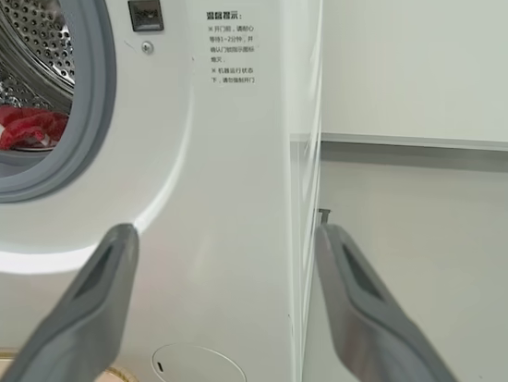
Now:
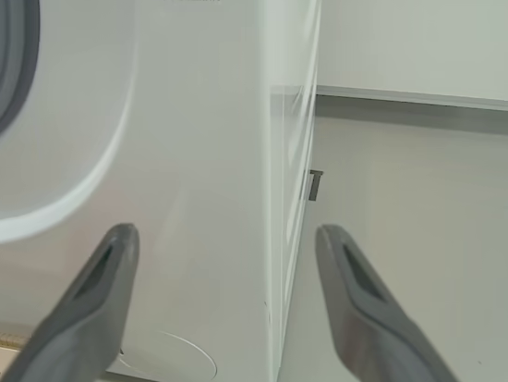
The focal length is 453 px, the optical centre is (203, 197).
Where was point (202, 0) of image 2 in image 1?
[241, 82]
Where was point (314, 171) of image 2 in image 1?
[322, 209]
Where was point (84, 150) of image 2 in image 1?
[142, 192]
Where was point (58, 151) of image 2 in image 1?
[120, 193]
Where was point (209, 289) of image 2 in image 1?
[241, 305]
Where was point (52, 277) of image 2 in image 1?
hidden
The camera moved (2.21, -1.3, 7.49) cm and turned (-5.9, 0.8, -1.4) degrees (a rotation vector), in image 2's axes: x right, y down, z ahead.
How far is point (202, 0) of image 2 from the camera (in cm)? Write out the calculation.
Same point in image 1: (241, 82)
Lens distortion: small
Without the rotation = (241, 82) rotated by (5.9, -0.8, 1.4) degrees = (239, 32)
Shift in x = 239 - 202 = 37 px
Pixels from centre = 239 - 203 = 36 px
Depth = (focal length × move right - pixels from centre × move ahead) / shift = (453 × 2.21 - 36 × 7.49) / 37 = (1001.13 - 269.64) / 37 = 731.49 / 37 = 19.8 cm
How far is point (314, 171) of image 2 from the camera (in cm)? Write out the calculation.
Same point in image 1: (322, 209)
Lens distortion: small
Without the rotation = (322, 209) rotated by (5.9, -0.8, 1.4) degrees = (316, 165)
Shift in y = 165 - 171 = -6 px, too small to triangulate
Depth ≈ 74.2 cm
